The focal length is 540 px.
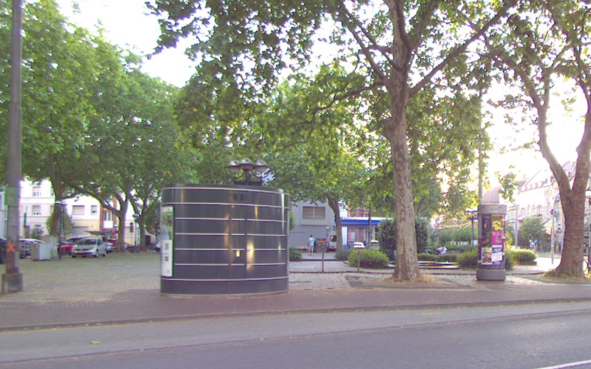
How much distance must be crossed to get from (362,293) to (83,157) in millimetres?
33890

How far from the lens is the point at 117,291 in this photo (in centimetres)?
1456

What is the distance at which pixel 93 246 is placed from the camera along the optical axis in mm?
43926

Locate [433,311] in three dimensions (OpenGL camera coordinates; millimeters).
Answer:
(3124, -2748, -11818)

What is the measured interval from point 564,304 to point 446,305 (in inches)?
116

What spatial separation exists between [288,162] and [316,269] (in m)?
40.6

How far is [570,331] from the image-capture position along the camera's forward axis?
8639 millimetres

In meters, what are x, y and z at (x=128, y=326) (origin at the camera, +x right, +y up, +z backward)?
(-3.04, -2.54, -10.29)

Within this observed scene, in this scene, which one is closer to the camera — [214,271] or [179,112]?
[214,271]

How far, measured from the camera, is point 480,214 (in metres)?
19.7

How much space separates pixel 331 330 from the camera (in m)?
9.69

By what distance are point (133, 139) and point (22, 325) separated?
130ft

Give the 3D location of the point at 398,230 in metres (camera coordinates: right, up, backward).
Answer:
(3.60, -1.53, -18.55)

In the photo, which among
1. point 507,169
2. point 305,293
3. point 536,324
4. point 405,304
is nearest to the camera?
point 536,324

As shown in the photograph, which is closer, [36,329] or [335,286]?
[36,329]

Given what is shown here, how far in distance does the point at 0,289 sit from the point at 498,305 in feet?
41.3

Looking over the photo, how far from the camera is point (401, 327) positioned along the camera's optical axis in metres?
9.74

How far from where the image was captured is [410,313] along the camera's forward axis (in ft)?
37.6

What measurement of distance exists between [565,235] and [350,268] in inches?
356

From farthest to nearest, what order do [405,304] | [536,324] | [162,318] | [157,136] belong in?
1. [157,136]
2. [405,304]
3. [162,318]
4. [536,324]

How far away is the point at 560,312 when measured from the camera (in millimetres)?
11413

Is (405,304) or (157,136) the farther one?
(157,136)

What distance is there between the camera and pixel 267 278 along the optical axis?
14485mm
